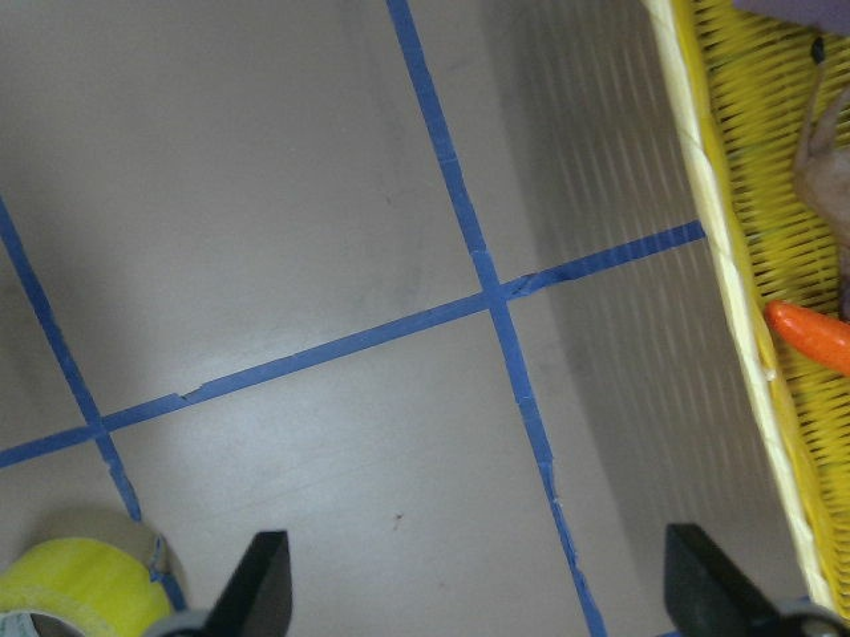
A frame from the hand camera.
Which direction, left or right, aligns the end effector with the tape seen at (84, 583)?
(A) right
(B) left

(B) left

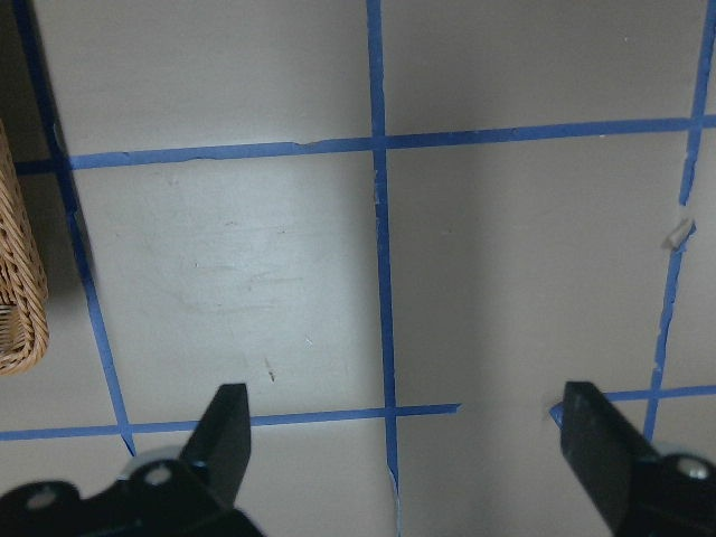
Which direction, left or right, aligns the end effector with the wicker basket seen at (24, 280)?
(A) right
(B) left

(B) left

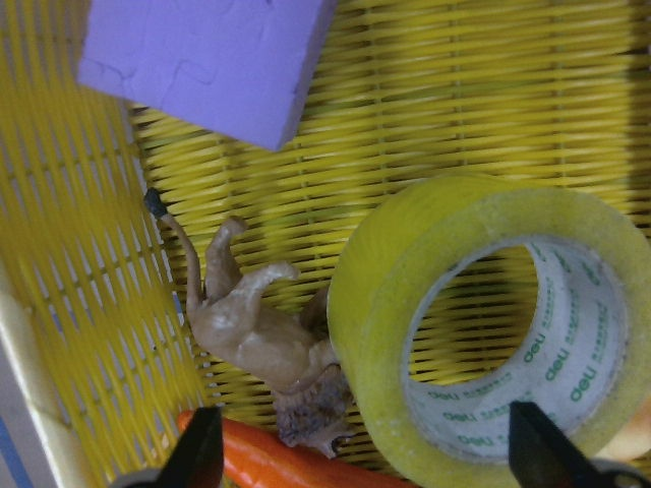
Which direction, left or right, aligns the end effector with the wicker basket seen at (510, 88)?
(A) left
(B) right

(B) right

